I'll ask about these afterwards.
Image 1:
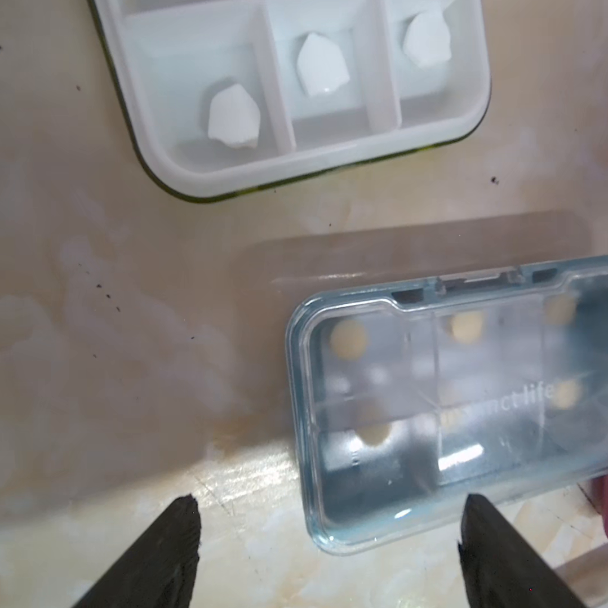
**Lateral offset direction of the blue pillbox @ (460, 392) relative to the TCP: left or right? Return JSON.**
{"answer": "right"}

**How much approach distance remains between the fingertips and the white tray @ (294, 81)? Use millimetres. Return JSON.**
{"answer_mm": 54}

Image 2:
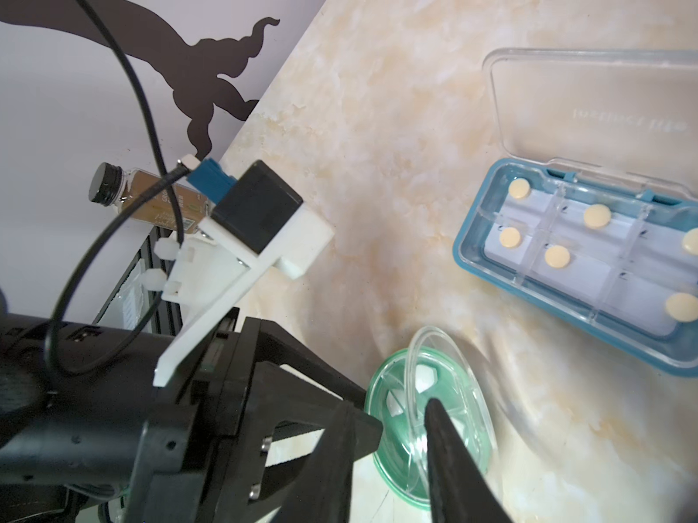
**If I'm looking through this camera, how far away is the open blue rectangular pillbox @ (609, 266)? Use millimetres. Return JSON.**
{"answer_mm": 142}

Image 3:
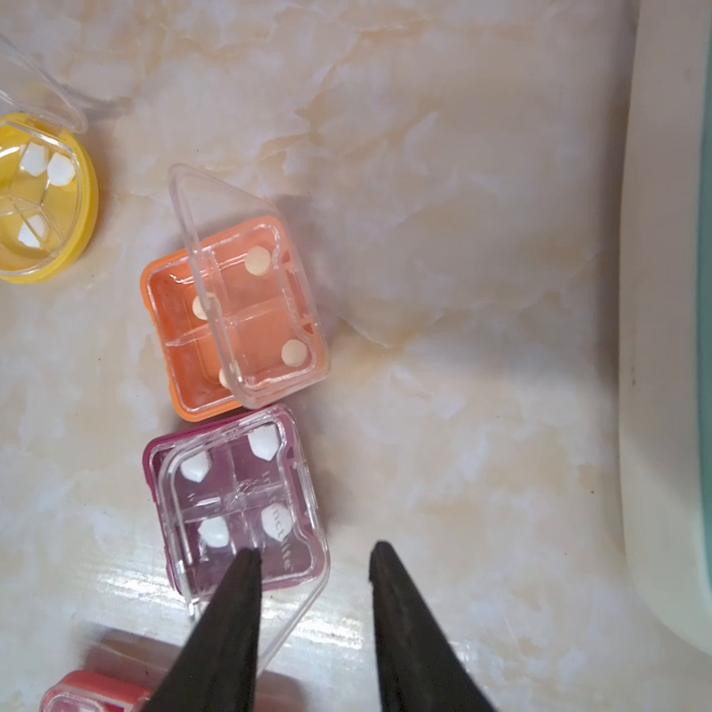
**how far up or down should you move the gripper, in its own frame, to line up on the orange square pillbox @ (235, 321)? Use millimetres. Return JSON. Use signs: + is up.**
{"up_mm": 18}

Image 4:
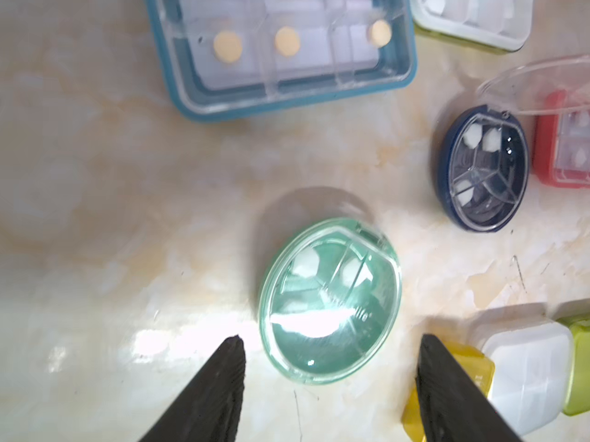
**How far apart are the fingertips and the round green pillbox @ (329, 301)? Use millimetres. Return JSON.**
{"answer_mm": 55}

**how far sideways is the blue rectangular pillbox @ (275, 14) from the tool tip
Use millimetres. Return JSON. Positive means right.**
{"right_mm": -21}

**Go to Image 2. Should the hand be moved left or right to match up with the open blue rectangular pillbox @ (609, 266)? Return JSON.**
{"answer": "right"}

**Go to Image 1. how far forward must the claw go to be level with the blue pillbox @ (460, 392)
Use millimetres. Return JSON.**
{"answer_mm": 35}

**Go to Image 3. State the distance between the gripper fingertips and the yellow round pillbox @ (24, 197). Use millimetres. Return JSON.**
{"answer_mm": 213}

